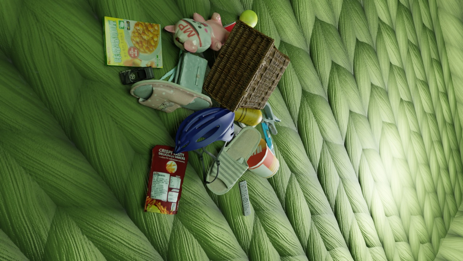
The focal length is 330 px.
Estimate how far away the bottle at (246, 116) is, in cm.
117.6
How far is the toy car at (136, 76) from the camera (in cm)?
95.0
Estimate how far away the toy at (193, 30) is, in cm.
105.8
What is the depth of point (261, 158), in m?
1.171
